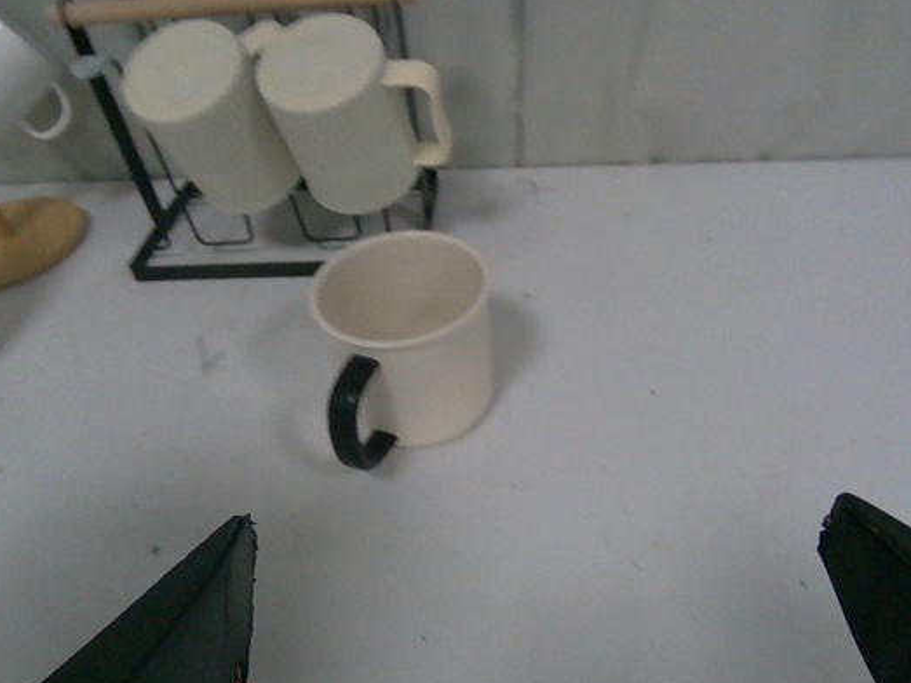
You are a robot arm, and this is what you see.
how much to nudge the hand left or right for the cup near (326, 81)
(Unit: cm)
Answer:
Left 8.1 centimetres.
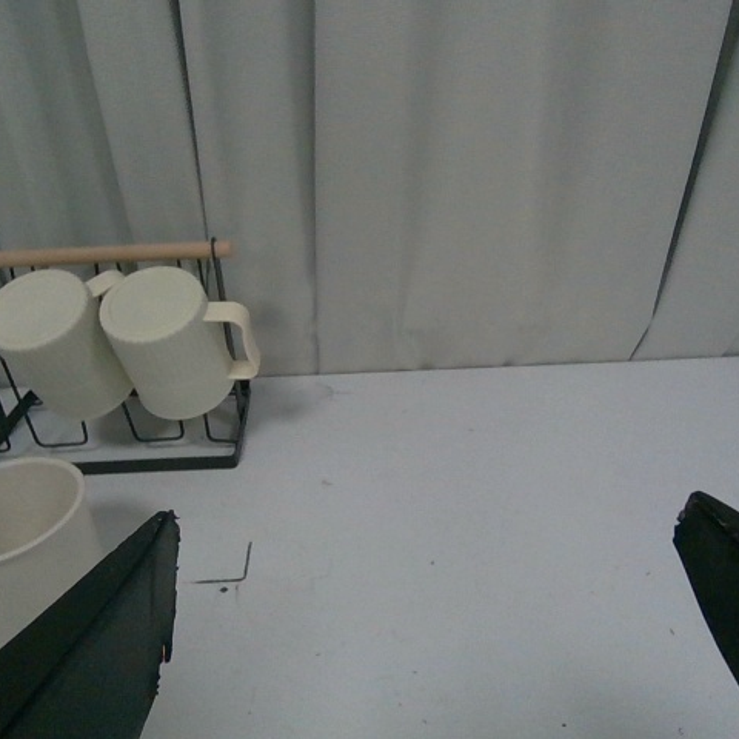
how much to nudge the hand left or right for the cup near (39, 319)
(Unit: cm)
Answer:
Left 23.0 centimetres.
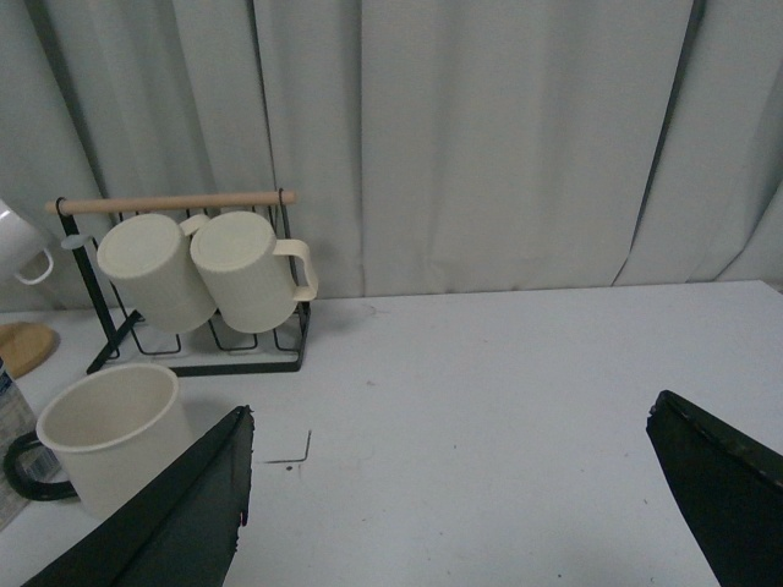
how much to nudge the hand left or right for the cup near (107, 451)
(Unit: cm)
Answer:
Left 20.3 centimetres.
